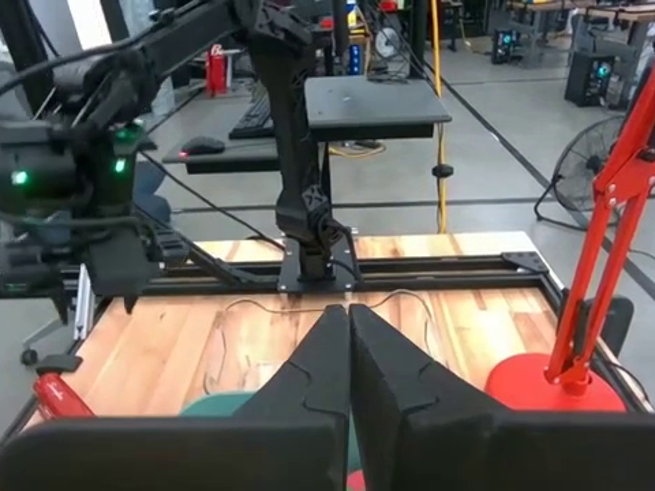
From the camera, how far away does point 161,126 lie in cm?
498.4

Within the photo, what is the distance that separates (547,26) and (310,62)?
691.5cm

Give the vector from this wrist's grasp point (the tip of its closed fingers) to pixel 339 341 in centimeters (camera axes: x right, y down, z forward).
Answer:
(-0.3, -0.1, -2.7)

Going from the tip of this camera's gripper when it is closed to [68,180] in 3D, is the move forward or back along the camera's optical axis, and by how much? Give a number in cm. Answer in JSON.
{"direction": "forward", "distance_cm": 25.0}

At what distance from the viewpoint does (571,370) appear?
19.25 inches

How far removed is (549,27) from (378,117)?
6341 mm

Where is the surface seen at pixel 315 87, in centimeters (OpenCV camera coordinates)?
(-4.3, -54.6, 152.8)

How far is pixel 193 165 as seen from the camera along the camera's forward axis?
121.5 centimetres

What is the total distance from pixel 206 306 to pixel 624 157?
60.7 cm

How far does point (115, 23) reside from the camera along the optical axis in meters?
4.83

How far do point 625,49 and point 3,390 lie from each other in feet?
19.13

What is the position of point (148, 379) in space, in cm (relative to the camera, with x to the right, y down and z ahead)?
(-25.1, 18.7, 59.9)

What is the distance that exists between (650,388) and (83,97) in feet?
6.59

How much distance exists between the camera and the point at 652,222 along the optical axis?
2690 millimetres

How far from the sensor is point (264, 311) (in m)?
0.72

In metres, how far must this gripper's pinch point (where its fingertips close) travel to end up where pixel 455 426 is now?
0.06

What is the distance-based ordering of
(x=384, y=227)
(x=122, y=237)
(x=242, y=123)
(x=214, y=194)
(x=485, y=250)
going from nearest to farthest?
(x=122, y=237) < (x=485, y=250) < (x=242, y=123) < (x=384, y=227) < (x=214, y=194)

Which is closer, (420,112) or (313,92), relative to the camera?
(420,112)

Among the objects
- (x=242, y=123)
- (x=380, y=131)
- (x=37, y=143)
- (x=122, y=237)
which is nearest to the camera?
(x=37, y=143)

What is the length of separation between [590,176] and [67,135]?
9.284ft

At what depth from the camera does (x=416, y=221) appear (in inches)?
111.86

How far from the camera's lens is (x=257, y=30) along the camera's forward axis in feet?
1.65

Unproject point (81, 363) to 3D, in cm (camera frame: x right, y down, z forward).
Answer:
(-36.7, 17.6, 63.3)

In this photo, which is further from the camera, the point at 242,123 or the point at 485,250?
the point at 242,123

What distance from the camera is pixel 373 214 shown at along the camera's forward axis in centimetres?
295.2

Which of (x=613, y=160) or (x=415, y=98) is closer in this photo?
(x=613, y=160)

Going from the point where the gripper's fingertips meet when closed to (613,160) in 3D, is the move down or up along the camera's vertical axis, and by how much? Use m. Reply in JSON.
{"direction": "up", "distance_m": 0.089}
